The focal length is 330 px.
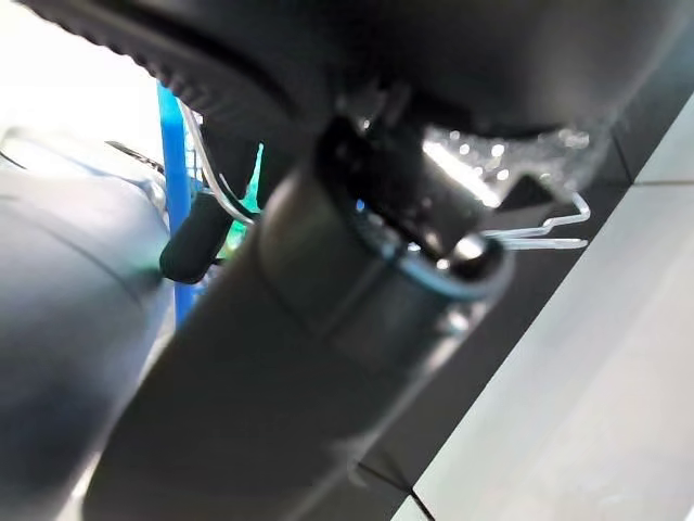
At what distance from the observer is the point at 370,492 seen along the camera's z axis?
1.888ft

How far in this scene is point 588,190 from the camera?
0.631 metres

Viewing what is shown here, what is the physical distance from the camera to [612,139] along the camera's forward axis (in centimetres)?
62.5

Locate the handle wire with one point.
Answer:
(538, 231)
